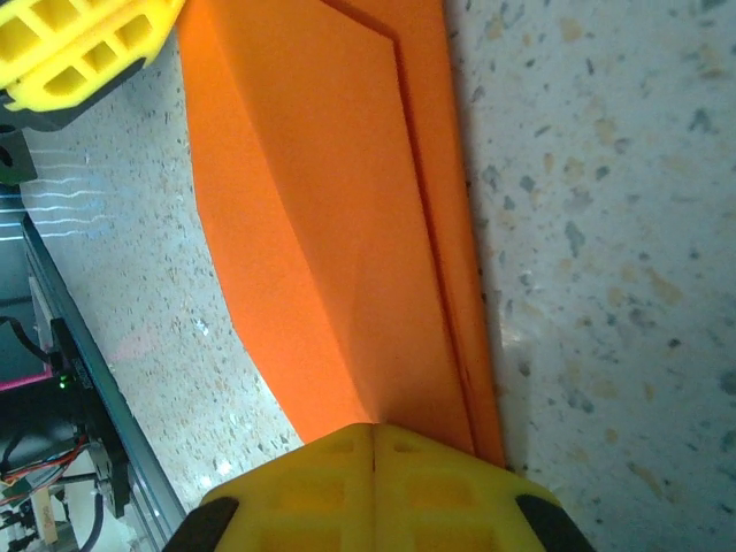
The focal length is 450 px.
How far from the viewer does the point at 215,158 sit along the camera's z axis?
0.408 ft

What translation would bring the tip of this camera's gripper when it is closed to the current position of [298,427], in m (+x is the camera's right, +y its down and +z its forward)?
(-0.020, 0.004, 0.026)

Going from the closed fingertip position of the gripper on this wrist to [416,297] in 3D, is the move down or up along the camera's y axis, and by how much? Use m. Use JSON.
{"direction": "up", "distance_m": 0.032}

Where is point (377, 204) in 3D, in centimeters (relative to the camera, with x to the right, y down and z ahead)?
(0.1, -1.3, 7.9)

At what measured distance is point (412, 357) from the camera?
8.1 cm

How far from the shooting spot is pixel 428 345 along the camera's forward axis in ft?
0.255

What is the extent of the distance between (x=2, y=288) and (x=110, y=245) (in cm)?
48.4

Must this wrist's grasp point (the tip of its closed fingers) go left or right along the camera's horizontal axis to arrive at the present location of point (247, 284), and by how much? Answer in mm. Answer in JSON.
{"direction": "left", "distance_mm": 35}

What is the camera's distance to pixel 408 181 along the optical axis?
7.3 centimetres

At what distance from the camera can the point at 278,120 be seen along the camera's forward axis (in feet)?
0.310

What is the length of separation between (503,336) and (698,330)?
0.084 feet

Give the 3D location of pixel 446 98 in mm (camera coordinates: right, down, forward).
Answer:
(12, -27, 68)

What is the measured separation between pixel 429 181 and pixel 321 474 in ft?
0.162

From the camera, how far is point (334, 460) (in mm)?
74

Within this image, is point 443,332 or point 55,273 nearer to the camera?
point 443,332

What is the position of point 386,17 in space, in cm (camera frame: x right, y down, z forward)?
(0.3, -4.1, 7.0)

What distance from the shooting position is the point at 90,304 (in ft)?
1.043

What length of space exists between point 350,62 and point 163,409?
0.203 metres

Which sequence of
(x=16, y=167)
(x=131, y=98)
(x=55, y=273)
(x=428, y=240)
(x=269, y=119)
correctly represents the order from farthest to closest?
(x=55, y=273) → (x=131, y=98) → (x=16, y=167) → (x=269, y=119) → (x=428, y=240)

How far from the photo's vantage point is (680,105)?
0.048 meters

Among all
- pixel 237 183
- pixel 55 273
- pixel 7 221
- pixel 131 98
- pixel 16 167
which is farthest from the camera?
pixel 7 221

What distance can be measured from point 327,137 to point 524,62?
0.125 feet

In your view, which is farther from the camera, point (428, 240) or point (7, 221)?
point (7, 221)

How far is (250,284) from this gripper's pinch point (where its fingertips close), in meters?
0.056

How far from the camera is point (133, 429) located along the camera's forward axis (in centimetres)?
28.4

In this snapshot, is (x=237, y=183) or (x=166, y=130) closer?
(x=237, y=183)
